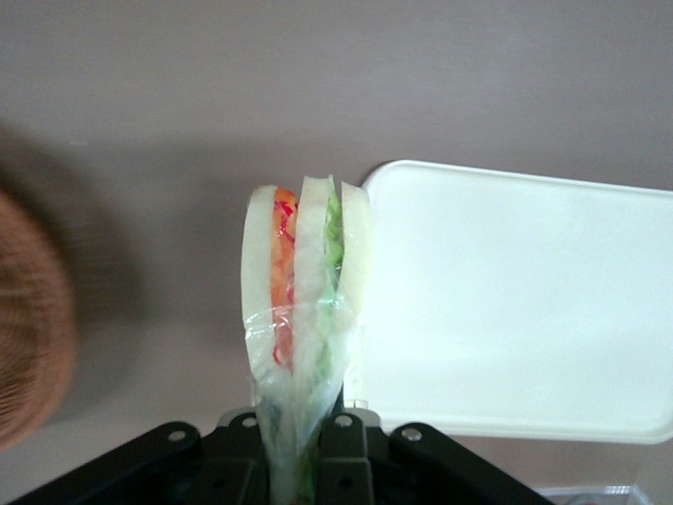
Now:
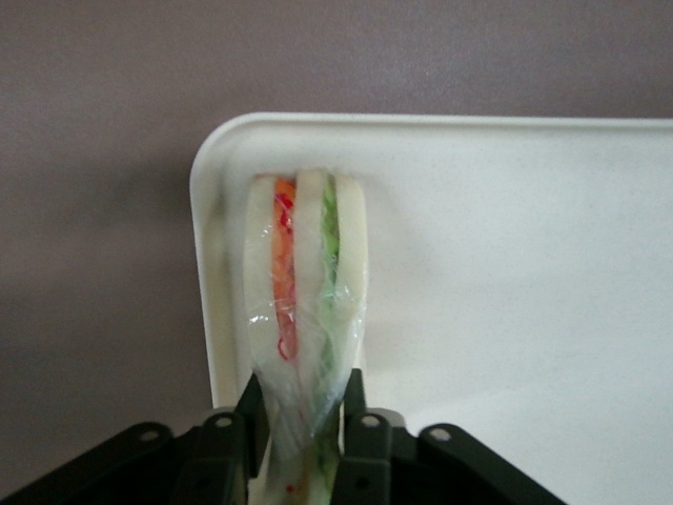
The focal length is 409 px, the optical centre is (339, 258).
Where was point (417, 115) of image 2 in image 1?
[483, 165]
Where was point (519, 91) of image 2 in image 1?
[538, 158]
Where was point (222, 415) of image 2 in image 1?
on the gripper
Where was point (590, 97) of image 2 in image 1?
[575, 165]
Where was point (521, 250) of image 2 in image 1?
[528, 245]
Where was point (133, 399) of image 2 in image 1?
hidden
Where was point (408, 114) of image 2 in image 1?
[478, 164]
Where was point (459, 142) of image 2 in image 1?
[502, 182]
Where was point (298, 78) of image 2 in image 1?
[422, 139]
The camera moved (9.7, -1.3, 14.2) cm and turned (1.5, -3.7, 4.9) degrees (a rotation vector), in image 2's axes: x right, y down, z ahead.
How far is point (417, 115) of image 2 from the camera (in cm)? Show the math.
Same point in image 1: (483, 165)
Lens distortion: small
With the camera's turn undone = (483, 165) rotated by (-1.5, 3.7, -4.9) degrees = (504, 161)
Disparity in x = 504 - 417 = 87 px
Pixels from centre = 504 - 339 = 165 px
Depth = (focal length × move right - pixels from centre × move ahead) / disparity = (409 × 9.7 - 165 × 14.2) / 87 = (3967.3 - 2343) / 87 = 1624.3 / 87 = 18.7 cm
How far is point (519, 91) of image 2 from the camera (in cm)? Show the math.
Same point in image 1: (538, 158)
Lens distortion: small
With the camera's turn undone = (538, 158) rotated by (-1.5, 3.7, -4.9) degrees = (561, 148)
Disparity in y = 148 - 91 = 57 px
Pixels from centre = 148 - 258 = -110 px
Depth = (focal length × move down - pixels from centre × move ahead) / disparity = (409 × (-1.3) - (-110) × 14.2) / 57 = (-531.7 - (-1562)) / 57 = 1030.3 / 57 = 18.1 cm
